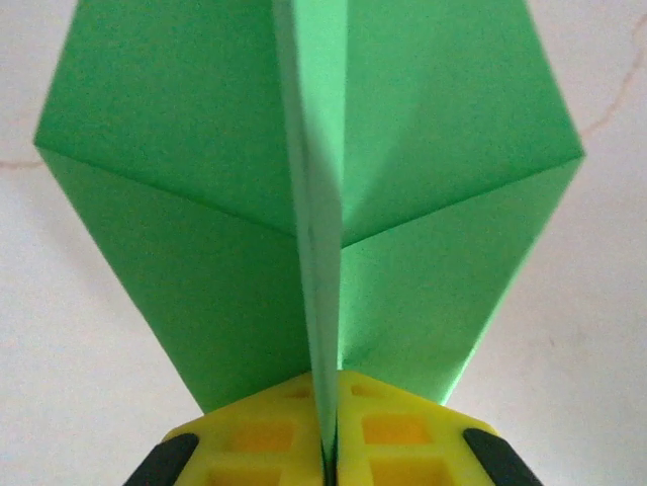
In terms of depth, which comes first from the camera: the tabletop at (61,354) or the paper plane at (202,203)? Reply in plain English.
For the tabletop at (61,354) versus the paper plane at (202,203), closer to the camera is the paper plane.
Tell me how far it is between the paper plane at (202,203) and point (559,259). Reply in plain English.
The paper plane at (202,203) and point (559,259) are 11.0 cm apart.
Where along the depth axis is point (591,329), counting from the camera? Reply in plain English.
The range from the camera to point (591,329) is 12.9 cm.
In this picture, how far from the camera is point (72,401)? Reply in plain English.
Point (72,401) lies at roughly 12.1 cm from the camera.
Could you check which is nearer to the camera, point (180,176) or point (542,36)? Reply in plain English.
Of the two, point (180,176) and point (542,36), the one nearest the camera is point (180,176).
